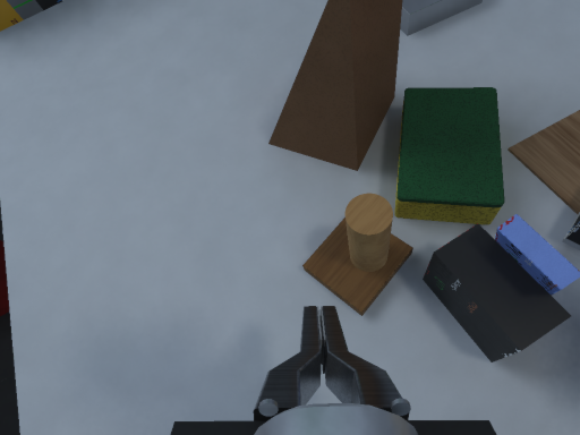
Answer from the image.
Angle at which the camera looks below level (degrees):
61
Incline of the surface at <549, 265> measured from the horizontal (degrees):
17
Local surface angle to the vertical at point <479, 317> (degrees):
0
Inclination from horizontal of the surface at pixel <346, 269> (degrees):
1
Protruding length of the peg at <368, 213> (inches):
3
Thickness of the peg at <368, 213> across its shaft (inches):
1
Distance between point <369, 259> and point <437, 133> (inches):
5
